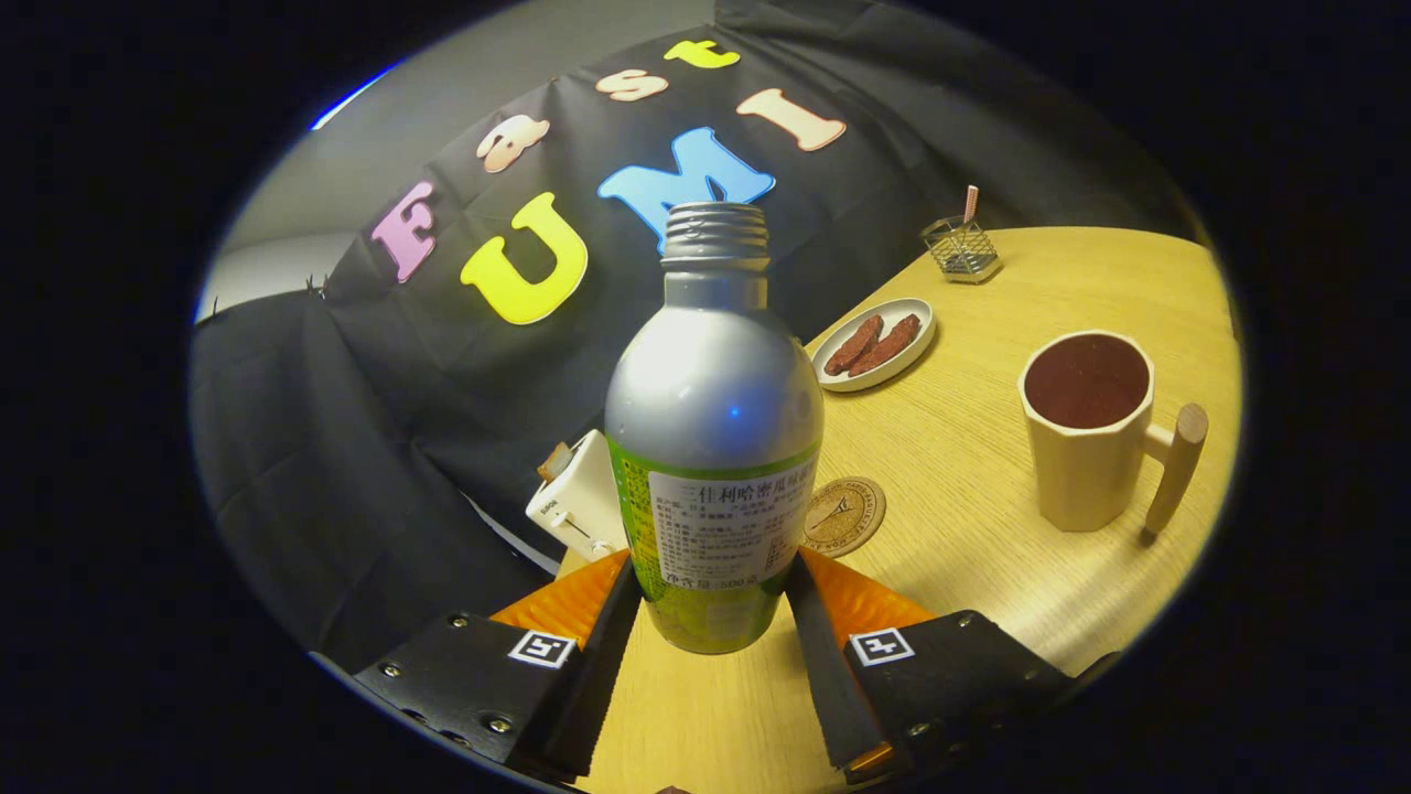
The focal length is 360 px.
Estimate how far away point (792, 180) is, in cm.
64.3
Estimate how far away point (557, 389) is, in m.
0.74
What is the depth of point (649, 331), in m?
0.09
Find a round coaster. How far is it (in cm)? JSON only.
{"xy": [850, 503], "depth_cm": 28.8}
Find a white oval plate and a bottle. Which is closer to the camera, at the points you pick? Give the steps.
White oval plate: pixel (894, 310), depth ~ 49.5 cm
Bottle: pixel (712, 417), depth ~ 7.8 cm
Depths: 7.8 < 49.5
Closer: bottle
